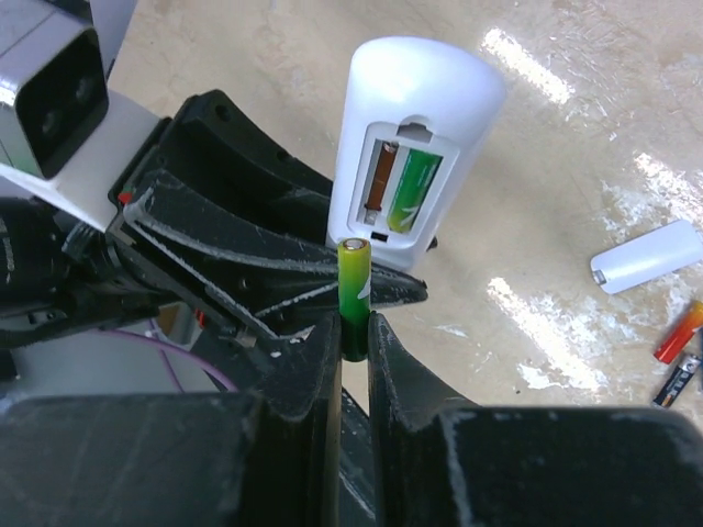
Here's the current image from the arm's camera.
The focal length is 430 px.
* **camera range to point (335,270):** 18 cm
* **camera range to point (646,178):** 27 cm
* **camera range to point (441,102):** 12 cm
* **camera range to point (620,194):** 28 cm
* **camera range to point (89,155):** 16 cm
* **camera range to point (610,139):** 27 cm
